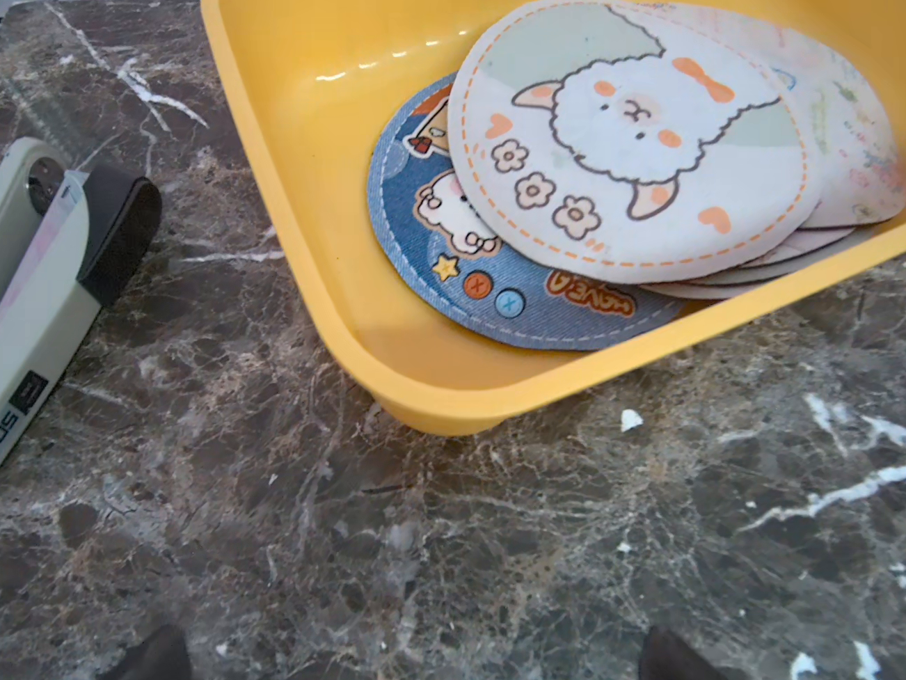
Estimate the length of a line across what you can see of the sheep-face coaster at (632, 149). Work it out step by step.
Real span ≈ 17.3 cm
Edge pixels: (453, 101), (812, 190)
Span in pixels = √((812 - 453)² + (190 - 101)²) = 370 px
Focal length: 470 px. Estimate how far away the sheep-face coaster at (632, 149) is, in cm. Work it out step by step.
Distance from the camera = focal length · real span / span in pixels = 470 · 17.3 / 370 = 22.0 cm
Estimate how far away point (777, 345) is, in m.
0.219
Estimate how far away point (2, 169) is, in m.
0.215
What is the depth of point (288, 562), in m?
0.186
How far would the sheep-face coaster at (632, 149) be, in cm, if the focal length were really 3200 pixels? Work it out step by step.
Distance from the camera = focal length · real span / span in pixels = 3200 · 17.3 / 370 = 149.6 cm
